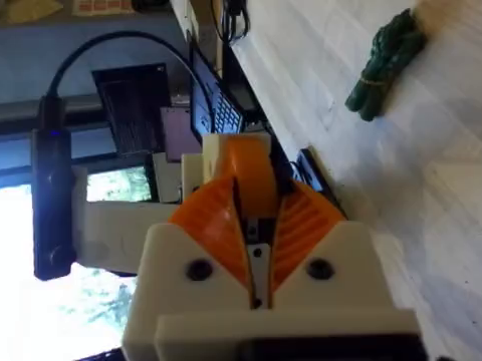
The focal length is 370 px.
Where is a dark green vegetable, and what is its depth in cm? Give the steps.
Pixel: (401, 38)
Edges: (353, 110), (414, 19)
Size in pixels = sqrt((414 - 353)^2 + (110 - 19)^2) = 110 px
True size ≈ 9.0 cm
Depth = focal length * true size / size in pixels = 370 * 9.0 / 110 = 30.3 cm
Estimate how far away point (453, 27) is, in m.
0.266
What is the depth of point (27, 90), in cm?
335.3
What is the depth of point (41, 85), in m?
3.360
